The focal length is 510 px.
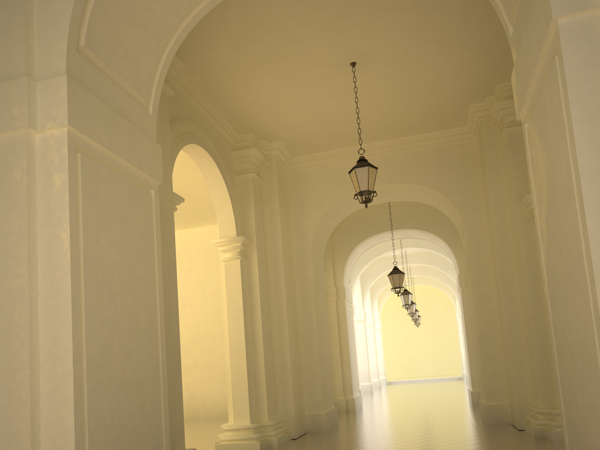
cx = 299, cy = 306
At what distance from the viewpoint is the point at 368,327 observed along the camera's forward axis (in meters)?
29.2

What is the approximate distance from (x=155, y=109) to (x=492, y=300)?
8.34m

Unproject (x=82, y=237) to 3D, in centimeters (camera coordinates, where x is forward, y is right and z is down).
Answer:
(414, -176, -56)

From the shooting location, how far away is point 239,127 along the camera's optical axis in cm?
1074

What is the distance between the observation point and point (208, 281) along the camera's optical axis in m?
17.9

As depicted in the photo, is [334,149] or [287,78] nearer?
[287,78]

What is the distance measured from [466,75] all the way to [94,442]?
8.87 meters

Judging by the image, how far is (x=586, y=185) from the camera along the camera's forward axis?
3082mm

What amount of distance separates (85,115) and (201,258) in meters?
13.9

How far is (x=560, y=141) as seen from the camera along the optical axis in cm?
343

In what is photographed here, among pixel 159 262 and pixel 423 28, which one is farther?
pixel 423 28

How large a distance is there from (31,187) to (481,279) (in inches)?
374

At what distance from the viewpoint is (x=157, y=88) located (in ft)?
17.9

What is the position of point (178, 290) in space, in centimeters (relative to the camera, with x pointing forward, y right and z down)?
(1818, -431, -59)

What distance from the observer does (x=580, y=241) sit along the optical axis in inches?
126

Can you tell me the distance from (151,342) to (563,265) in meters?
3.64

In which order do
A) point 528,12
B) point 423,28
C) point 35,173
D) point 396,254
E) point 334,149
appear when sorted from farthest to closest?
point 396,254 > point 334,149 > point 423,28 > point 35,173 > point 528,12

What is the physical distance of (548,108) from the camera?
3.65 meters

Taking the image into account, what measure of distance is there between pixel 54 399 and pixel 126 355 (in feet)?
2.61

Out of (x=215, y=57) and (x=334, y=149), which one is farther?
(x=334, y=149)

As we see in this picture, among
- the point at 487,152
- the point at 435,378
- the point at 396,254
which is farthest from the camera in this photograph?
the point at 435,378

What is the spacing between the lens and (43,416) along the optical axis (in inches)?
154

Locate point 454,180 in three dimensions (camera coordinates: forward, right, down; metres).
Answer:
(11.65, 3.52, -2.88)
